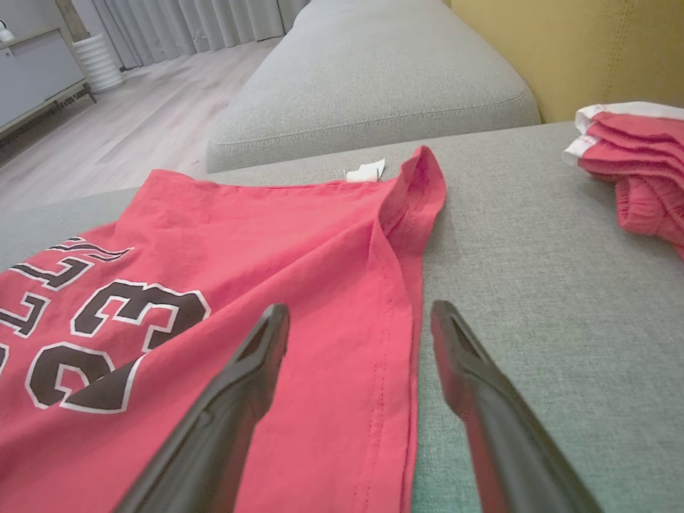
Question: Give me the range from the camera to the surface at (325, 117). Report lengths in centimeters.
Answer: 56.7 cm.

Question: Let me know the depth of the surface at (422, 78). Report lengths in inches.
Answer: 22.8 in.

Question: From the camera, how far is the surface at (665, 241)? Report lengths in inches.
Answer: 7.9 in.

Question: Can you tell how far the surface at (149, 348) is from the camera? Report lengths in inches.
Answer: 7.8 in.

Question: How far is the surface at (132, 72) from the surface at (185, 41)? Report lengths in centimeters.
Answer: 57.2 cm.

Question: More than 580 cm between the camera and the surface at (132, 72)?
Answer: No.

